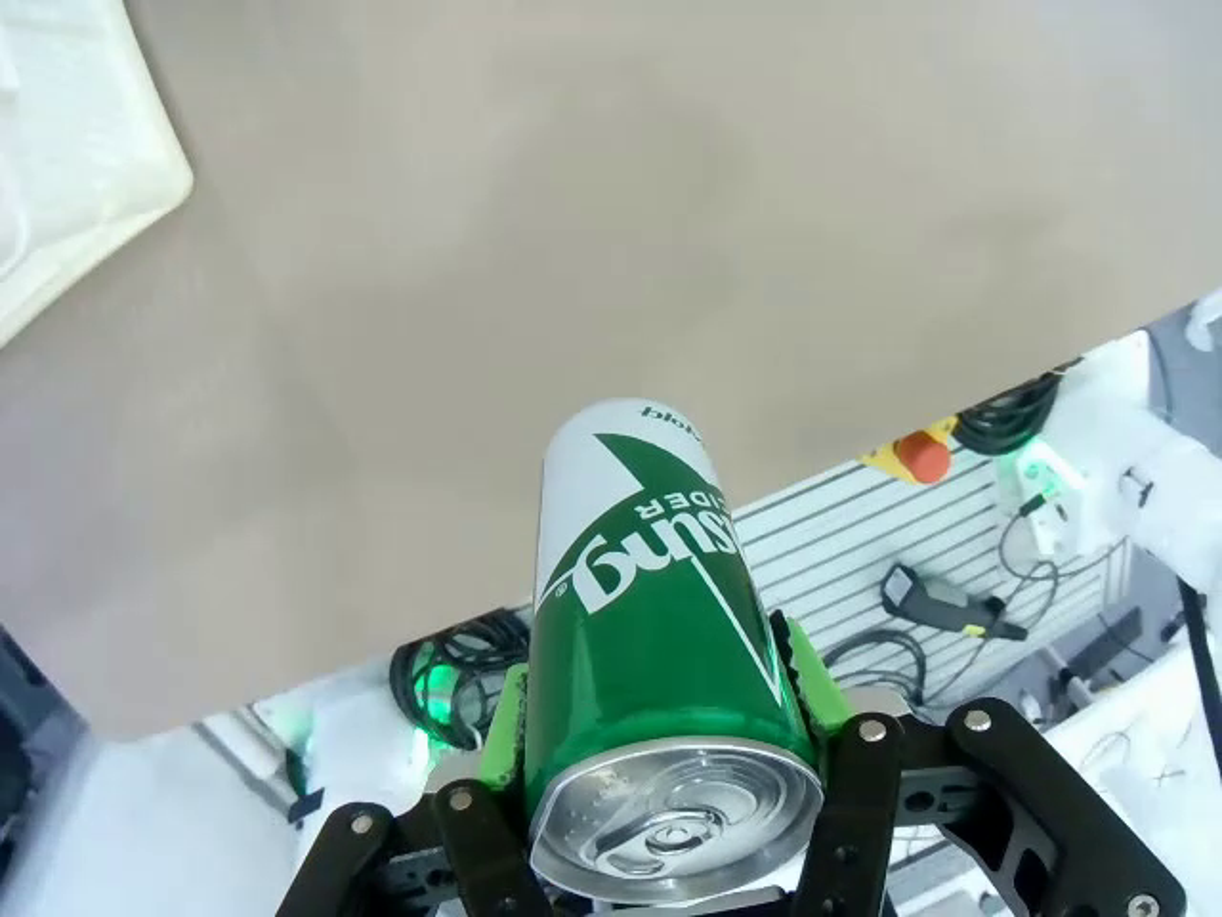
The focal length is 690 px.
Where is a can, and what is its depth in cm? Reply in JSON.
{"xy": [659, 652], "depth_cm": 10.9}
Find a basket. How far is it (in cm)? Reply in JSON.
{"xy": [77, 172], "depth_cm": 29.4}
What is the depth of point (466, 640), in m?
0.642
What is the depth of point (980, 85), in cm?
35.1
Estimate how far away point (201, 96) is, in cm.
29.9
